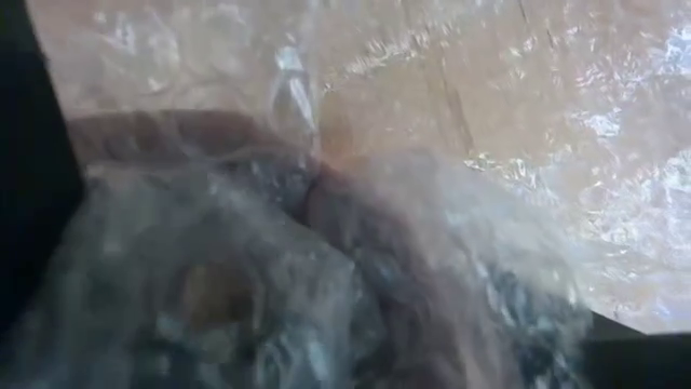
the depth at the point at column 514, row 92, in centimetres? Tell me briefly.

Maybe 14.7 centimetres.

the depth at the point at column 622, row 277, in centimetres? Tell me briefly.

Maybe 16.1 centimetres.

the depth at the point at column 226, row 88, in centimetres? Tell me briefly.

Maybe 14.0 centimetres.

